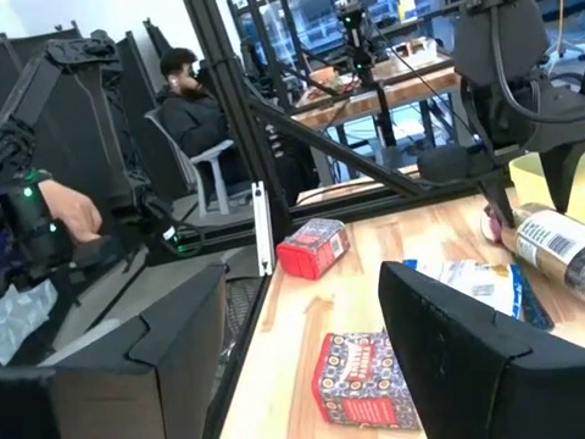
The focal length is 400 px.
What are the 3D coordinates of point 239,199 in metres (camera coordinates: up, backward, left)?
(0.113, -2.207, 0.298)

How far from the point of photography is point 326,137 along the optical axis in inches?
23.81

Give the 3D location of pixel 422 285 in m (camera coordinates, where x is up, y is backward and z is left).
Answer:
(-0.015, -0.093, -0.030)

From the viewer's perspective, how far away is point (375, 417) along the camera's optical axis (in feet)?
1.003

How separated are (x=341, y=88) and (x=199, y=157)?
0.820m

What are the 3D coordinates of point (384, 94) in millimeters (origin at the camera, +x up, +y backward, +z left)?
(475, -1521, -348)

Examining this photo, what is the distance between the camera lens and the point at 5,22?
2721 mm

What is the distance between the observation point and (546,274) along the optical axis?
390 mm

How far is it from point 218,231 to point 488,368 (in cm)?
70.4

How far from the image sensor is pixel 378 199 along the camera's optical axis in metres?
0.656

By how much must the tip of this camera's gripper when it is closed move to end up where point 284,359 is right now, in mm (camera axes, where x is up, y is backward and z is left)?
(-128, -305, 14)

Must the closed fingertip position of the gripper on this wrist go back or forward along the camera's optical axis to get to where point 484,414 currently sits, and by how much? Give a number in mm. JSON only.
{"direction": "back", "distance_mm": 40}

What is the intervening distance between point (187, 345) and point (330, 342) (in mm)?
296

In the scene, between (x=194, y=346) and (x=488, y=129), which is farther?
(x=488, y=129)

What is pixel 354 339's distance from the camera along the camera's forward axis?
349 millimetres

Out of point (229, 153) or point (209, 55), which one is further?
point (229, 153)

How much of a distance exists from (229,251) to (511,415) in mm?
688

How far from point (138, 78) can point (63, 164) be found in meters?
1.167

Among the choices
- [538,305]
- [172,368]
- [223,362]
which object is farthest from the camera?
[223,362]

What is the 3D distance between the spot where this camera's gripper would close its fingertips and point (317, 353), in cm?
32.3

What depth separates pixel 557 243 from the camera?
370 mm

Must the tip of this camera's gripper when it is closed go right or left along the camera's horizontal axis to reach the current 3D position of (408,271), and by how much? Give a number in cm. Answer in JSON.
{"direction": "right", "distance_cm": 2.6}

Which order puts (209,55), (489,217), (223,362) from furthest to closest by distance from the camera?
1. (209,55)
2. (489,217)
3. (223,362)

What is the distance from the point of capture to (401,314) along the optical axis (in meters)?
0.103

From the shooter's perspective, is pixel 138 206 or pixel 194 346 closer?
pixel 194 346

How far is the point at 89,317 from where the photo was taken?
2.471 metres

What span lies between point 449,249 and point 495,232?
5.5cm
